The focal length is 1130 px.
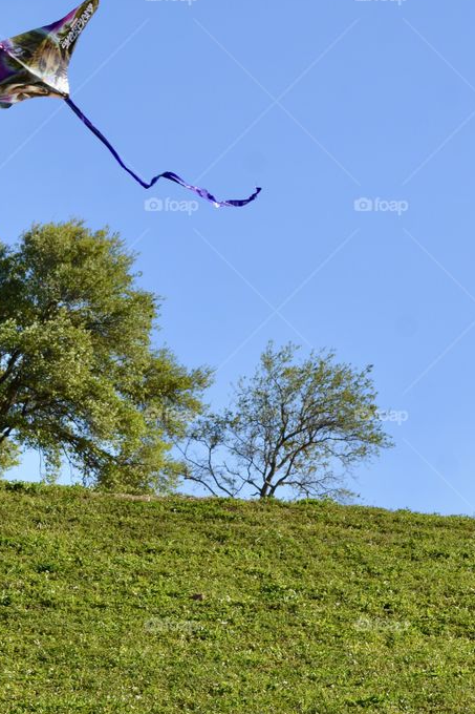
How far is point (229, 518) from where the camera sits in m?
28.0

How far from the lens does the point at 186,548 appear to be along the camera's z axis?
25.3 meters

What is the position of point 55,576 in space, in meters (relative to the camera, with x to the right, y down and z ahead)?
(-3.60, 4.35, 22.70)

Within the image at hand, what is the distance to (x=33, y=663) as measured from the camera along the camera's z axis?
18015 millimetres

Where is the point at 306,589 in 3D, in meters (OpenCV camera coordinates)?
(1.41, 4.74, 23.08)

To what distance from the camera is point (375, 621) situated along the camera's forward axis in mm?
21130

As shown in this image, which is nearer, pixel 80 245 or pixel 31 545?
pixel 31 545

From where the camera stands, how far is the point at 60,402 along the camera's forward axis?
4680 centimetres

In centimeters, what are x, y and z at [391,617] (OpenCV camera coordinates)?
(295, 500, 2158)

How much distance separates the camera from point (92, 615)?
20.6 meters

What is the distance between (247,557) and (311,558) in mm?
1469

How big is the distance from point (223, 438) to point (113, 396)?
25.7ft

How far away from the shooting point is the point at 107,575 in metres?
23.0

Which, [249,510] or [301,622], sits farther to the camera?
[249,510]

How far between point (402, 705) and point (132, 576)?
817 centimetres

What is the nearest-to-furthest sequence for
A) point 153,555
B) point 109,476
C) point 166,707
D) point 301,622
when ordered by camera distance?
point 166,707 → point 301,622 → point 153,555 → point 109,476

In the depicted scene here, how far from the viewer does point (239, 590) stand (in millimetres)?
22737

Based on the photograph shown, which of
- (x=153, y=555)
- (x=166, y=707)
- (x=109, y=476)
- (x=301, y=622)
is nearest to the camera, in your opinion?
(x=166, y=707)

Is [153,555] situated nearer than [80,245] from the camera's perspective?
Yes

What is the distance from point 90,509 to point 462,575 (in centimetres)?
905

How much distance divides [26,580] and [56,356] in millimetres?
23617

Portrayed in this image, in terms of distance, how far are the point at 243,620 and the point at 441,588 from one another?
5170mm

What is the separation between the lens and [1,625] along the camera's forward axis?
19771mm
